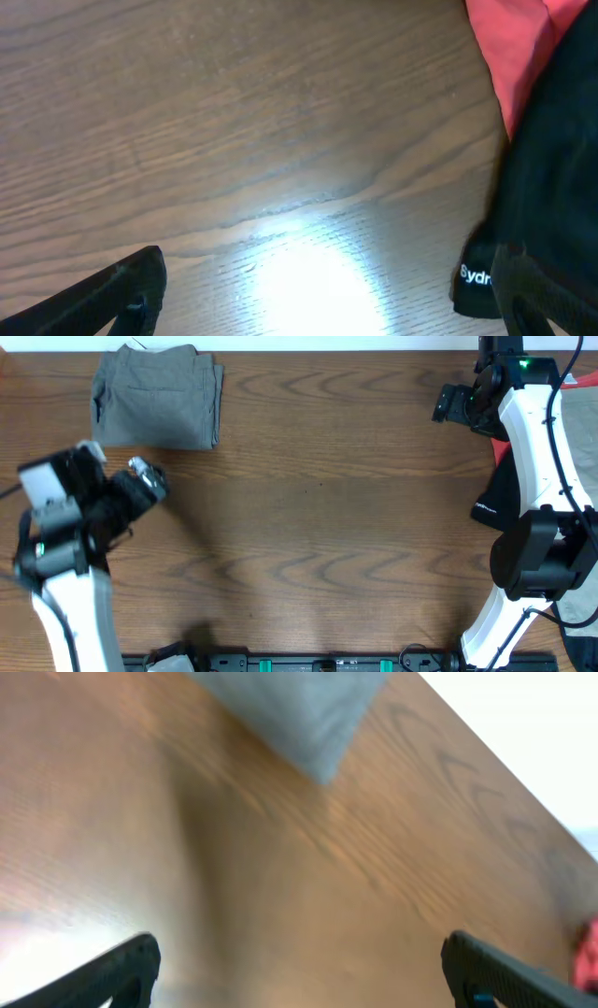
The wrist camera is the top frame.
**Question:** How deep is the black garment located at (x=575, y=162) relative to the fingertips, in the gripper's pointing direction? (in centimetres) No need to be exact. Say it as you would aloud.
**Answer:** Thirteen centimetres.

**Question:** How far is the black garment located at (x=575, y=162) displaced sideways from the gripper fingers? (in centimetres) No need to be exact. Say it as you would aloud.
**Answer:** Right by seventeen centimetres.

